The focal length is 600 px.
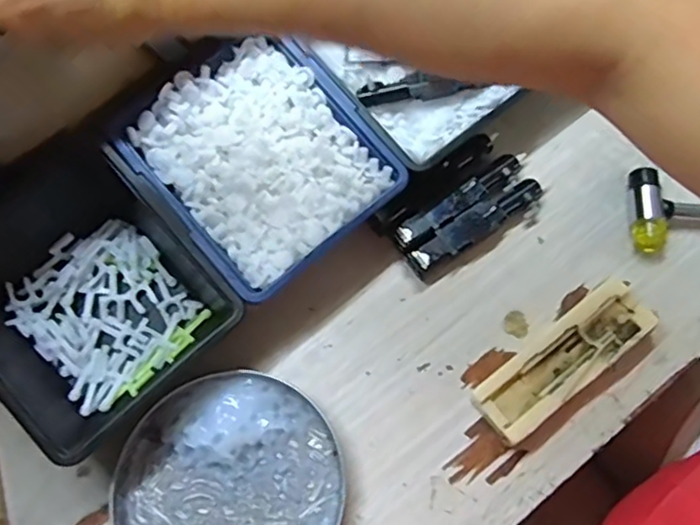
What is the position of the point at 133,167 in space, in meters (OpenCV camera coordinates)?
(-0.145, -0.063, 0.405)

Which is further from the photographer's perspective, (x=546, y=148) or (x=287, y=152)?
(x=546, y=148)

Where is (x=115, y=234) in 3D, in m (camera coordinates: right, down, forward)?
(-0.173, -0.021, 0.448)

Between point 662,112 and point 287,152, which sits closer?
point 662,112

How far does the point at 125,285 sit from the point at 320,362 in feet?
0.508

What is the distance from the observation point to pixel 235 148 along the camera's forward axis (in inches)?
16.87

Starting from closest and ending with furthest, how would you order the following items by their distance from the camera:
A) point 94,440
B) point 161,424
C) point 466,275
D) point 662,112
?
point 662,112, point 94,440, point 161,424, point 466,275

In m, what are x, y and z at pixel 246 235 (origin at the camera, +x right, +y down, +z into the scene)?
(-0.071, -0.019, 0.414)

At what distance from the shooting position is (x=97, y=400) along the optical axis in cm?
41.4

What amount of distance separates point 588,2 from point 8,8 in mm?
249

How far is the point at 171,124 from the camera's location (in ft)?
1.361

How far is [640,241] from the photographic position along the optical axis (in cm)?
45.4

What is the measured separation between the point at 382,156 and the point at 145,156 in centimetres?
16.3

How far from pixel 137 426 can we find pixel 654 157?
13.32 inches

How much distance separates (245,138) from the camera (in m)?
0.429

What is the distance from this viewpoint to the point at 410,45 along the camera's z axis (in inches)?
10.63

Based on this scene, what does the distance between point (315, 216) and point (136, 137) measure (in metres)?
0.133

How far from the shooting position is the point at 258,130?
1.407 ft

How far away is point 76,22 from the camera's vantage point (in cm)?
28.0

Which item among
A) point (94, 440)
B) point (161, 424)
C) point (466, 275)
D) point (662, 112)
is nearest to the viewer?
point (662, 112)

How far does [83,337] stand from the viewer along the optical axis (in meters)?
0.425

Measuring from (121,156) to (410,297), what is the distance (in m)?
0.224

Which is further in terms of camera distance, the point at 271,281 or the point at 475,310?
the point at 475,310
